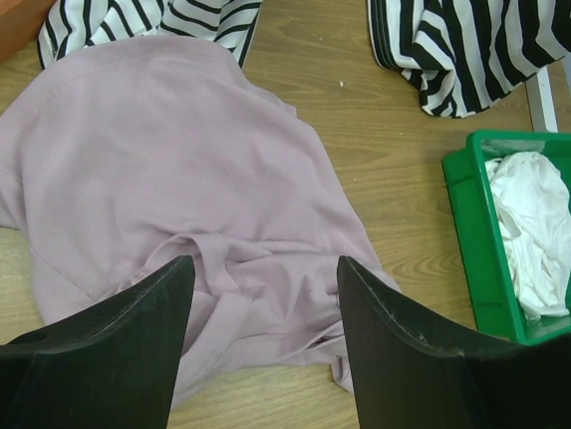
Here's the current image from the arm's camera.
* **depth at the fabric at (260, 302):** 31.1 cm
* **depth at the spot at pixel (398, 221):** 44.7 cm
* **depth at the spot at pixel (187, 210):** 34.3 cm
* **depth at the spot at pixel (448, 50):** 47.0 cm
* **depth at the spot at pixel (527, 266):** 49.8 cm
